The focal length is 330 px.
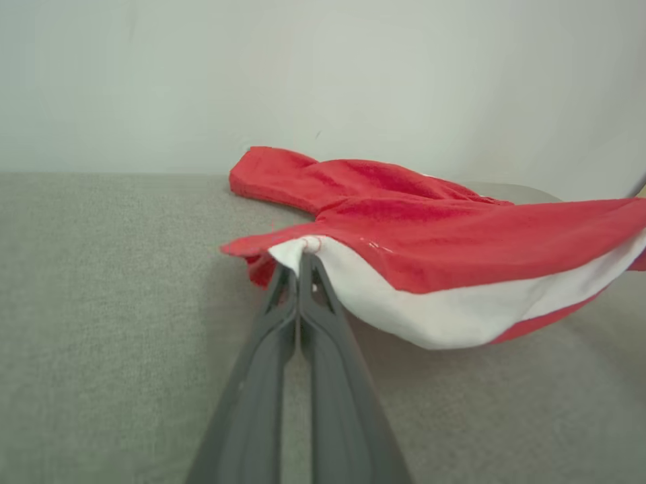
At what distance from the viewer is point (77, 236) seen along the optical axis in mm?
191

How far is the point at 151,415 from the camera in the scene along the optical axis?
13.0cm

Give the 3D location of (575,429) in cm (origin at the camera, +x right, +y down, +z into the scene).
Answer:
(16.3, 12.2, 22.4)

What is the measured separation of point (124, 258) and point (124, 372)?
75mm

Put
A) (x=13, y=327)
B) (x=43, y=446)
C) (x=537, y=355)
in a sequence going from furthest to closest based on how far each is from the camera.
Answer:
(x=537, y=355), (x=13, y=327), (x=43, y=446)

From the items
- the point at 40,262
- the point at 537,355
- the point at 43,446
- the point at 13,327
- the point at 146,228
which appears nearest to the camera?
the point at 43,446

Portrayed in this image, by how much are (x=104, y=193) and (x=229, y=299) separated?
0.141 m

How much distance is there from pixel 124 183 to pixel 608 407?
0.402 m

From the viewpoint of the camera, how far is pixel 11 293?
0.148m

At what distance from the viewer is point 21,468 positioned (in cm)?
10.3

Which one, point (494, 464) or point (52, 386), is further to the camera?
point (494, 464)

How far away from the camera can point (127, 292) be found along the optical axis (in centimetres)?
16.9

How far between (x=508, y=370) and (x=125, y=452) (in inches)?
9.30

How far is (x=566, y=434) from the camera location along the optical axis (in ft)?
0.717

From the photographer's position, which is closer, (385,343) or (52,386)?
(52,386)

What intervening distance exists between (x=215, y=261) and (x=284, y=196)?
0.099 m

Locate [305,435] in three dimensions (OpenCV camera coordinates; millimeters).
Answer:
(-8, 84, 143)

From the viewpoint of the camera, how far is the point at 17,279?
15.5cm

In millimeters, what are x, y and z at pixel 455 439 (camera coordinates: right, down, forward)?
(66, 100, 174)

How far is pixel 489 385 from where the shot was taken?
0.224 metres

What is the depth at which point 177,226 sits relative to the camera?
227mm

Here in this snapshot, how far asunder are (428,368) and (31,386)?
0.642 ft

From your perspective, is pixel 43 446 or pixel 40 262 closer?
pixel 43 446
